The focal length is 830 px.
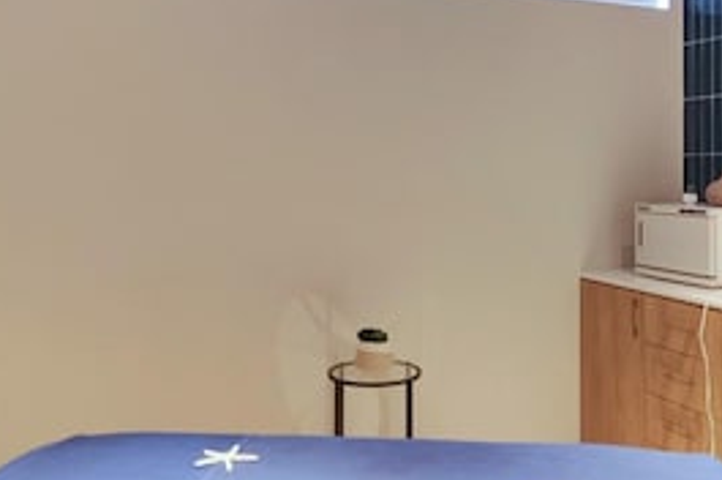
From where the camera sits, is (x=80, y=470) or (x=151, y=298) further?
(x=151, y=298)

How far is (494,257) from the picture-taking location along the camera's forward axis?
10.5 feet

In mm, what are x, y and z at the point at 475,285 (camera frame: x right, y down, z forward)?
(448, 166, 3180)

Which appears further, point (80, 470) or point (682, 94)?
point (682, 94)

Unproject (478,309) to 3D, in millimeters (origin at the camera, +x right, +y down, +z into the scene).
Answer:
(459, 260, 3188)

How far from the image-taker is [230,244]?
2869 millimetres

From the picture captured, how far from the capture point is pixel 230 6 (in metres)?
2.81

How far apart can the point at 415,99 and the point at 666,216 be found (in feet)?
3.45

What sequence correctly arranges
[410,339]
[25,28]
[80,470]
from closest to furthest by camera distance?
[80,470] < [25,28] < [410,339]

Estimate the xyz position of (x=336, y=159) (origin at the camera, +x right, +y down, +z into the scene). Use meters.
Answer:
(-0.08, -0.29, 2.96)

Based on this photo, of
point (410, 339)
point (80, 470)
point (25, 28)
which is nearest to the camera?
point (80, 470)

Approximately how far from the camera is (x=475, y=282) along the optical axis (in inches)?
125

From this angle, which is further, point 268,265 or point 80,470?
point 268,265

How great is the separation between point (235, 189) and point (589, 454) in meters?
1.49

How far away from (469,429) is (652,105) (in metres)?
1.54

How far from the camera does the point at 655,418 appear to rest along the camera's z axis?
116 inches

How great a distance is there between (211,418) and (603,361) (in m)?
1.48

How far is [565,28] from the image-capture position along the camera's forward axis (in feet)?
10.6

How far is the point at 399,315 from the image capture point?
121 inches

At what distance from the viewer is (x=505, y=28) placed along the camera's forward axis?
3150mm

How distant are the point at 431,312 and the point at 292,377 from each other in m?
0.56

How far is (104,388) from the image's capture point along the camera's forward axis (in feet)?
9.11

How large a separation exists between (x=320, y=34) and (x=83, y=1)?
77 centimetres
